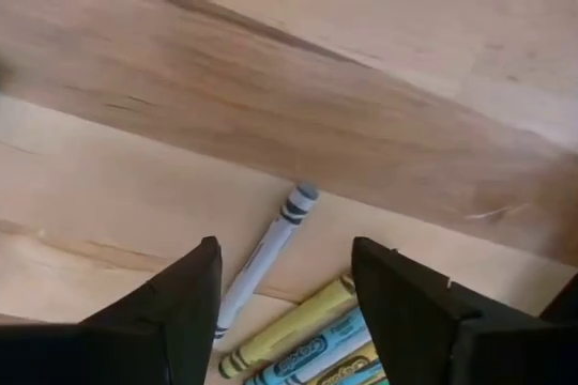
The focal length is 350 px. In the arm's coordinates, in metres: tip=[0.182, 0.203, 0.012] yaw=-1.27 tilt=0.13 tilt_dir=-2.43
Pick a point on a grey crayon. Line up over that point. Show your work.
Grey crayon: at (265, 255)
Where the gripper would land: (285, 215)
Gap right in the picture ≈ -0.008 m
Gap up in the picture ≈ -0.019 m
Picture right, in the arm's axes = (cos(yaw), sin(yaw)) = (cos(-1.27), sin(-1.27)) = (0.296, -0.955)
Picture up, in the arm's axes = (-sin(yaw), cos(yaw)) = (0.955, 0.296)
Move = gap right * picture right + gap up * picture up = -0.008 * (0.296, -0.955) + (-0.019) * (0.955, 0.296) = (-0.021, 0.002) m
Target = tip + move = (0.182, 0.203) + (-0.021, 0.002) = (0.161, 0.205) m
Distance to move = sqrt((-0.021)^2 + 0.002^2) = 0.021 m
Lined up before moving (within 0.02 m)? 0.021 >= 0.02, so no
